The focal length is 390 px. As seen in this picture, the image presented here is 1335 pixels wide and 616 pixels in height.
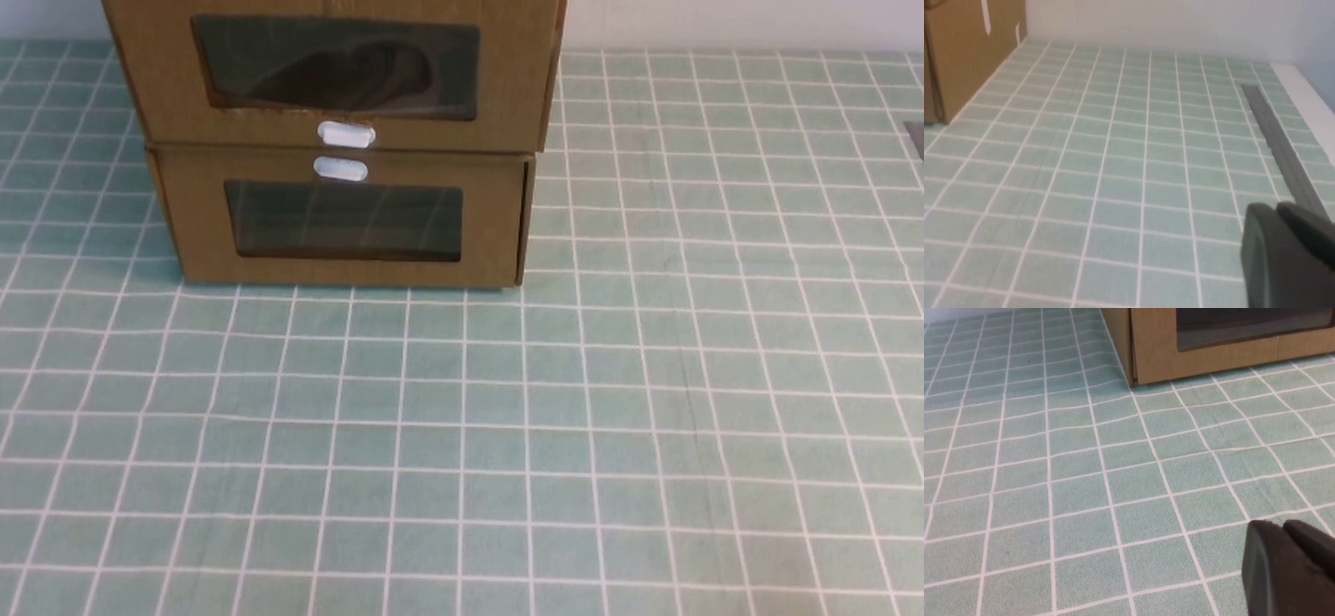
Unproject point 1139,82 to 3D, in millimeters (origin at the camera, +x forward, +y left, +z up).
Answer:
(637, -25, 124)

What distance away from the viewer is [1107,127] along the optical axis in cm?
50.5

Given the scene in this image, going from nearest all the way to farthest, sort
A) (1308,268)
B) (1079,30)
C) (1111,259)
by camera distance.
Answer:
1. (1308,268)
2. (1111,259)
3. (1079,30)

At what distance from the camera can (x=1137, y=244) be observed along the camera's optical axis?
1.122ft

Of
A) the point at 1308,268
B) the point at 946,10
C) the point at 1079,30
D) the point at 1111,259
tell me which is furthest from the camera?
the point at 1079,30

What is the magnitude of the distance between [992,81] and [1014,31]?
0.145 m

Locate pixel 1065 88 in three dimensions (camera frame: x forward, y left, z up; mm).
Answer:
(594, 90, 107)

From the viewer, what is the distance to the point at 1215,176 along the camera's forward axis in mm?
440

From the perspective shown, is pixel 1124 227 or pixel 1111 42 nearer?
pixel 1124 227

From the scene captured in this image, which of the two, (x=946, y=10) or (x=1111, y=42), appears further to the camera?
(x=1111, y=42)

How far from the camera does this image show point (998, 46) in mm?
615

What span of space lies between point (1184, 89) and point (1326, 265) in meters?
0.571

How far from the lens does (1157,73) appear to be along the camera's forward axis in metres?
0.675

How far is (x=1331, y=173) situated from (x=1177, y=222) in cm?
22.4

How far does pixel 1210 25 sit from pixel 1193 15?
1.48 inches

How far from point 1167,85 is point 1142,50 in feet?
0.515

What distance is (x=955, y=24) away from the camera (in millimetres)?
461

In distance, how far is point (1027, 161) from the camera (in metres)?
0.427

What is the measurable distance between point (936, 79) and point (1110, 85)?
25.9cm

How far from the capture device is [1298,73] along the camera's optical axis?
0.741 meters

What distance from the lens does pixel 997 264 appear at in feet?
1.011

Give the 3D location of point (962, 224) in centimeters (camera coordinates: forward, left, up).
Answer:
(34.0, 14.1, -5.8)

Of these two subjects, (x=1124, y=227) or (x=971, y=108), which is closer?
(x=1124, y=227)
